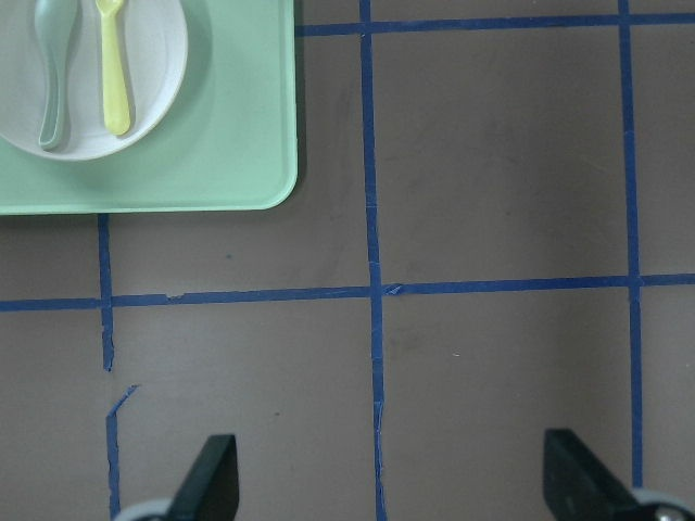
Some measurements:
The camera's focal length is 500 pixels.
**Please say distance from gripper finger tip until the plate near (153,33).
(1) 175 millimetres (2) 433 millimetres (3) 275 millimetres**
2

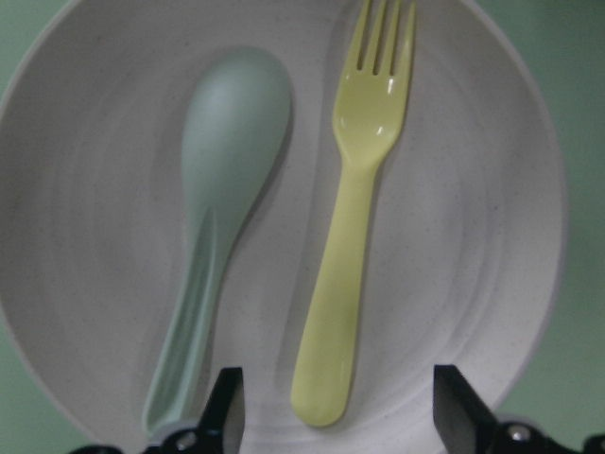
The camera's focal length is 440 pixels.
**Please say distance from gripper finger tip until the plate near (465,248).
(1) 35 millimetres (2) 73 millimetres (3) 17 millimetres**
2

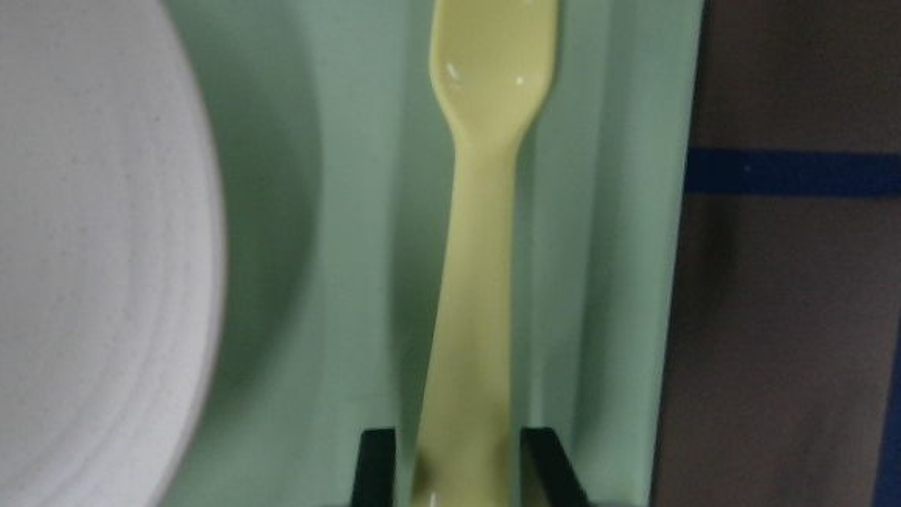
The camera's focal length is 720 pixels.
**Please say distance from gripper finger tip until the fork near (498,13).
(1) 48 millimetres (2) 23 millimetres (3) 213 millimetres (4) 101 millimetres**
4

